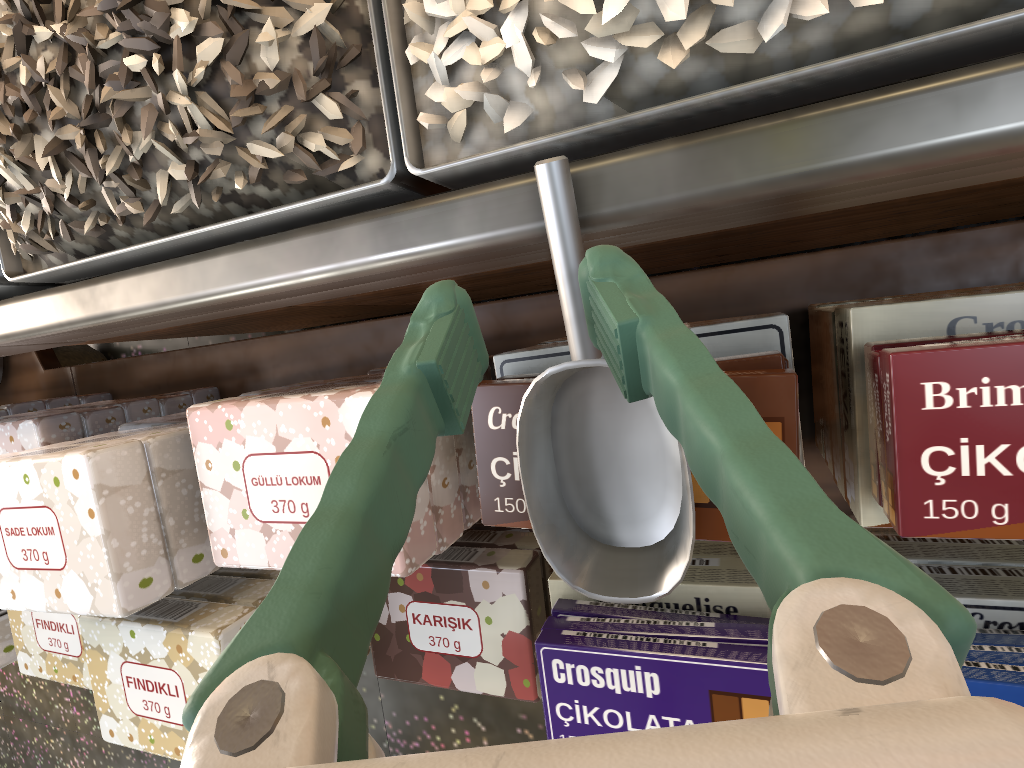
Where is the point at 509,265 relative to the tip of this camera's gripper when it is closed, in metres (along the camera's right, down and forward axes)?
(-0.007, -0.042, 0.129)

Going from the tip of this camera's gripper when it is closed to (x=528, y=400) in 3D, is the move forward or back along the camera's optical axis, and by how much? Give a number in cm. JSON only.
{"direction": "forward", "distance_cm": 6.6}

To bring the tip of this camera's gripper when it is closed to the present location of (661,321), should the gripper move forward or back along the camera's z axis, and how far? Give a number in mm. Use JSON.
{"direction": "back", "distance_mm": 42}

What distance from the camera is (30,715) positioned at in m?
1.827

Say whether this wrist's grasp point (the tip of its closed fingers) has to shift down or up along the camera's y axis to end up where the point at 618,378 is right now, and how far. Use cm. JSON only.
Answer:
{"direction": "down", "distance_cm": 2.1}

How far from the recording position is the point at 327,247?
26.7 centimetres

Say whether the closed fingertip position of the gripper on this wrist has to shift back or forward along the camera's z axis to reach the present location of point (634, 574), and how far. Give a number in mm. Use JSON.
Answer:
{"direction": "forward", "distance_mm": 87}

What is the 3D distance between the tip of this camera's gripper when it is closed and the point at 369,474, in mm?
82

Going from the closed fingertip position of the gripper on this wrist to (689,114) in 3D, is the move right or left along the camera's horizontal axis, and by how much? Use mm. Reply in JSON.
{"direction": "right", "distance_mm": 60}

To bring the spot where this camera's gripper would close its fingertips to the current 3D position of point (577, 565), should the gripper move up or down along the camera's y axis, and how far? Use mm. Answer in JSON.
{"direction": "down", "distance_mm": 109}

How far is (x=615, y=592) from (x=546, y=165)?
18.6cm

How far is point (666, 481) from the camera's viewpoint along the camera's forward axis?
26.5cm

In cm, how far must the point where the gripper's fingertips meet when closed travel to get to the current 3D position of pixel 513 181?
8.3

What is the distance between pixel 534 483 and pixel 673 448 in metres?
0.066

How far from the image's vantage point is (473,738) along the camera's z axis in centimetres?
119.2

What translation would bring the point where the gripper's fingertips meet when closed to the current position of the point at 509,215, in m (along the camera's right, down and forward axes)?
(-0.007, -0.047, 0.057)

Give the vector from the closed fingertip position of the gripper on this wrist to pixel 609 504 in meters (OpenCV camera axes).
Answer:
(0.043, 0.082, 0.104)

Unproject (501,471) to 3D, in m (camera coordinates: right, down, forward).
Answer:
(-0.006, 0.047, 0.303)

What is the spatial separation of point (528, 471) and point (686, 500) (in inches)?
2.76

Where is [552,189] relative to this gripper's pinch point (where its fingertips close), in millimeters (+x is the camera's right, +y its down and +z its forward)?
(9, -50, 31)
